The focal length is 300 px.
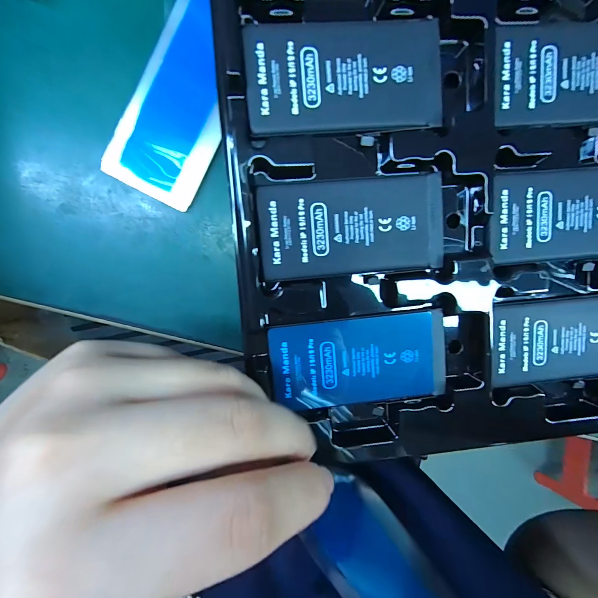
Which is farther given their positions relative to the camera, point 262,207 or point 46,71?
point 46,71

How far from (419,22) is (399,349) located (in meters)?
0.145

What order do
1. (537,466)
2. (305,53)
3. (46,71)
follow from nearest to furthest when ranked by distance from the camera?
(305,53) → (46,71) → (537,466)

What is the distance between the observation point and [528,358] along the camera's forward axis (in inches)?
6.11

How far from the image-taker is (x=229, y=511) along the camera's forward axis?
7.1cm

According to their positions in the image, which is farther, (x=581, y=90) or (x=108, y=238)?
(x=108, y=238)

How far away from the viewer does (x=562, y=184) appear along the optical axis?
146 mm

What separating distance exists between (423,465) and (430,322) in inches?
63.71

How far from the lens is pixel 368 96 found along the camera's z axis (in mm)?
133

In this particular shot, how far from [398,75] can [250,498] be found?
0.546ft

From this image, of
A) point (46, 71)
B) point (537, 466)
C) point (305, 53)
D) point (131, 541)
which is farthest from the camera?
point (537, 466)

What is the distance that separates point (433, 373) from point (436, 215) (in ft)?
0.251

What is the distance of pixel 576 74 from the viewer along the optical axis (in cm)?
14.0

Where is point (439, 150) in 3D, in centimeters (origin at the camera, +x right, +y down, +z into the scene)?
(6.1, -6.5, 13.3)

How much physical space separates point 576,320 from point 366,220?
121 millimetres

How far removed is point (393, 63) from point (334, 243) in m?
0.080

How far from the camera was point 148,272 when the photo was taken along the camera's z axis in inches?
9.60

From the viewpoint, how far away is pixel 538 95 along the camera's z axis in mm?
140

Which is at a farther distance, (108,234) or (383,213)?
(108,234)

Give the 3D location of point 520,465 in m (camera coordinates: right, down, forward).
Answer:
(0.812, 0.612, 1.117)

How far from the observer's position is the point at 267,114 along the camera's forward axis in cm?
13.0

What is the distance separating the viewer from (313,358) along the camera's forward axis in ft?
0.478

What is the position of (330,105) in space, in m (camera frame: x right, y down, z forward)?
(0.014, -0.084, 0.132)
